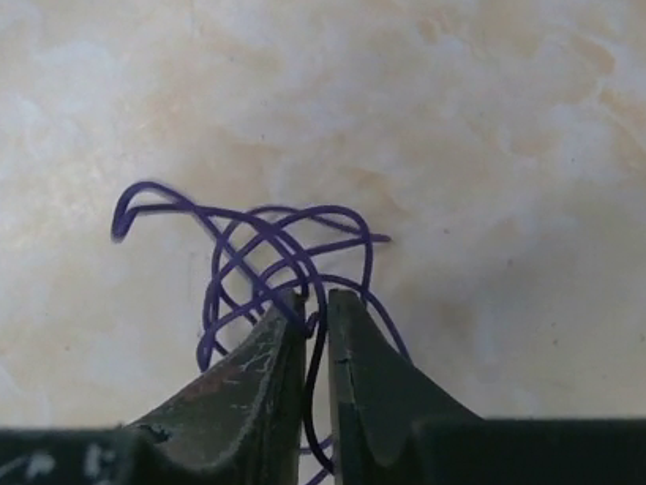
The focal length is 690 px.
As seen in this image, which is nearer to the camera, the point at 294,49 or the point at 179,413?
the point at 179,413

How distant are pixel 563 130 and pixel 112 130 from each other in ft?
0.41

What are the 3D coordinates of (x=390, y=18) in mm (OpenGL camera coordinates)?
(19, 64, -190)

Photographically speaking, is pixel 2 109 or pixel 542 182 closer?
pixel 542 182

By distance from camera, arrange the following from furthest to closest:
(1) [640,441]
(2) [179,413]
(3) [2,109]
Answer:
(3) [2,109]
(2) [179,413]
(1) [640,441]

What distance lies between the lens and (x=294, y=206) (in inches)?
7.37

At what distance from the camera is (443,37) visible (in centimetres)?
18.7

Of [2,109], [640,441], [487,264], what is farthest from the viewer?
[2,109]

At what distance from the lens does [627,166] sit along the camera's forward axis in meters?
0.18

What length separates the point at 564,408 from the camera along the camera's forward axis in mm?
171

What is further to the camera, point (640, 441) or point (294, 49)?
point (294, 49)

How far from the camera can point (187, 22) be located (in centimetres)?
19.9

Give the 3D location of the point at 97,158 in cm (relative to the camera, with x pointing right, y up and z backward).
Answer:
(-6.5, 2.4, -19.7)

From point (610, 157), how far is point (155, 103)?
12.7 cm

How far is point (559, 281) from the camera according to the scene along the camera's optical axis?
174 mm

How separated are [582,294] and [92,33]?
0.16 metres

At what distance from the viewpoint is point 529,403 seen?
17.2 centimetres

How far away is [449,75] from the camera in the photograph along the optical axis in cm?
18.5

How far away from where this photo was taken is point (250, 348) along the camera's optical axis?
4.20 inches

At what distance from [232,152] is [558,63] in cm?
9.3

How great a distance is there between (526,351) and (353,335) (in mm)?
79

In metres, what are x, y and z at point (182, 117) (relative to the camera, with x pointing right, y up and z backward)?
(-0.040, 0.036, -0.195)
